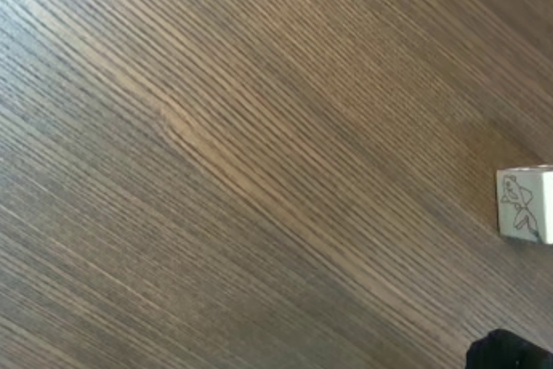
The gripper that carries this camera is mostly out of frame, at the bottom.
**Question:** Estimate the straight-line distance from the gripper tips to the small wooden cube @ column 547, row 194. Round it. Tell me briefly.
**Answer:** Something like 18 cm.

